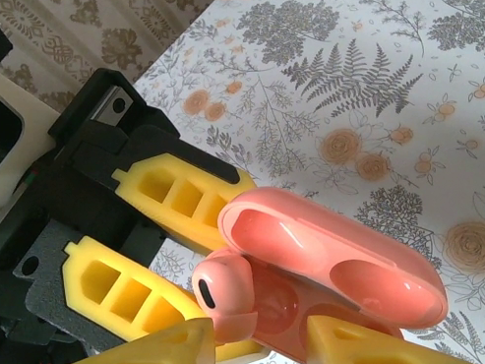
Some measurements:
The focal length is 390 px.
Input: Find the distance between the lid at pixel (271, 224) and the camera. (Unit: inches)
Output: 3.9
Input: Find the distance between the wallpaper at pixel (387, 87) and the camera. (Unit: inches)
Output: 15.0
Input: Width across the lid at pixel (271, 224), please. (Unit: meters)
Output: 0.019
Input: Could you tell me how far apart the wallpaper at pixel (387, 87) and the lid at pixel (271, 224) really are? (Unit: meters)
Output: 0.330
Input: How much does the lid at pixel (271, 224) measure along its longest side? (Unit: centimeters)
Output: 5.7
